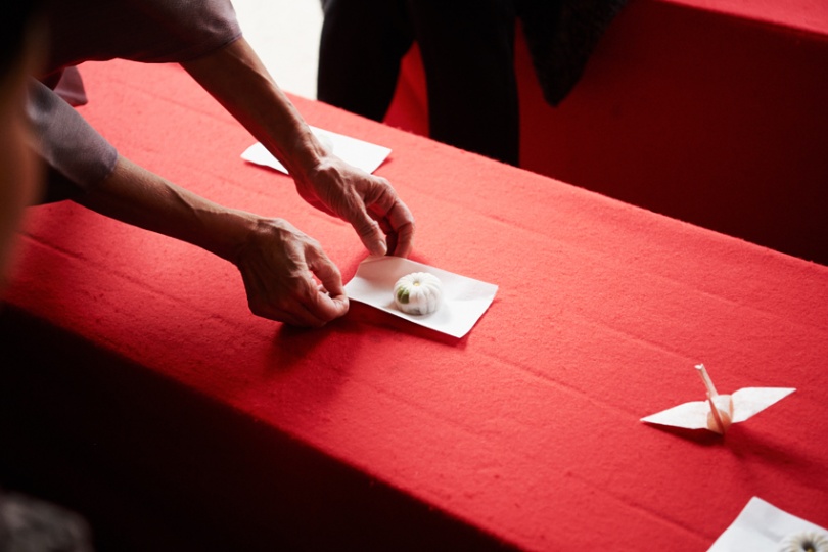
From one end to the other, the origami paper crane is roughly 14.3 cm.
In camera coordinates, the origami paper crane has a depth of 109.7 cm.
